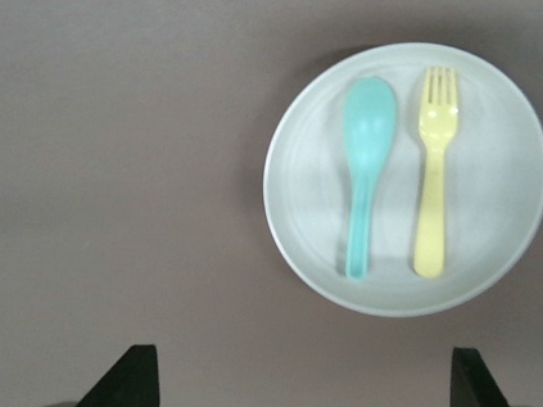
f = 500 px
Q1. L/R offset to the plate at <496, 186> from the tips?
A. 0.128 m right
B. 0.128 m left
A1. A. 0.128 m right

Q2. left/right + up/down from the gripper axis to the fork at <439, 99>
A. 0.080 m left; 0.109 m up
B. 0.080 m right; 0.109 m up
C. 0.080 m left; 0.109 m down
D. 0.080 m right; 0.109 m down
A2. B. 0.080 m right; 0.109 m up

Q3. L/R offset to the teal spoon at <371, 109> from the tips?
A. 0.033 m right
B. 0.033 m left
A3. A. 0.033 m right

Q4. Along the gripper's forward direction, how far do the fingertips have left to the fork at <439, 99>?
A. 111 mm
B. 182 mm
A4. B. 182 mm

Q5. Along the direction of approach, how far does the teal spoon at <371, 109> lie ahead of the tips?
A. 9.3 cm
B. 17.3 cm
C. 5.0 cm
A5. B. 17.3 cm

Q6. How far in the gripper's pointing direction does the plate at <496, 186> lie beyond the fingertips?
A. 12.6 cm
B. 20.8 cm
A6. B. 20.8 cm

